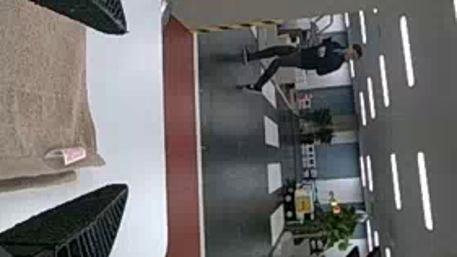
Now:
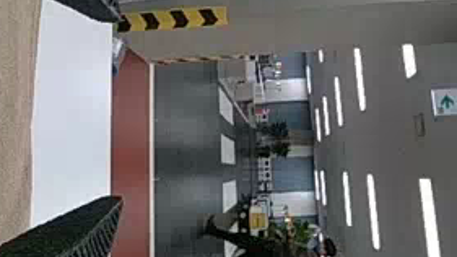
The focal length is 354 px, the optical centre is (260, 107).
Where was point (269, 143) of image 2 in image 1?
[312, 130]
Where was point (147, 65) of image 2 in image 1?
[190, 36]
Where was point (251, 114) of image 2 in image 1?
[293, 100]
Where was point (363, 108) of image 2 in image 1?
[411, 83]
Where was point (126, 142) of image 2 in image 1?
[173, 107]
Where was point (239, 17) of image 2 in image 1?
out of view
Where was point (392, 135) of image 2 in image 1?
[445, 108]
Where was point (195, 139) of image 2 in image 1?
[240, 115]
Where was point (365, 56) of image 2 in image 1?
[412, 28]
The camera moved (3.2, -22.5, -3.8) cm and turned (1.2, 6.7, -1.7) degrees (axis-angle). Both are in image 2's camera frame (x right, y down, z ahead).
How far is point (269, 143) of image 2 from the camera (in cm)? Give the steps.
Match in image 1: (312, 130)
Lens distortion: small
With the camera's turn undone = (312, 130) rotated by (-1.2, -6.7, 1.7) degrees = (269, 138)
Parallax in y = 138 - 143 = -5 px, too small to triangulate
Depth ≈ 1139.9 cm
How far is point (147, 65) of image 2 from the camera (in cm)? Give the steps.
Match in image 1: (190, 36)
Lens distortion: small
With the camera's turn undone = (190, 36) rotated by (-1.2, -6.7, 1.7) degrees = (148, 39)
Parallax in y = 39 - 65 = -26 px
Pixels from centre = 39 - 107 = -68 px
Depth = (focal length × move down - pixels from centre × move ahead) / parallax = (354 × (-22.5) - (-68) × (-3.8)) / (-26) = (-7965 - 258.4) / (-26) = -8223.4 / (-26) = 316.3 cm
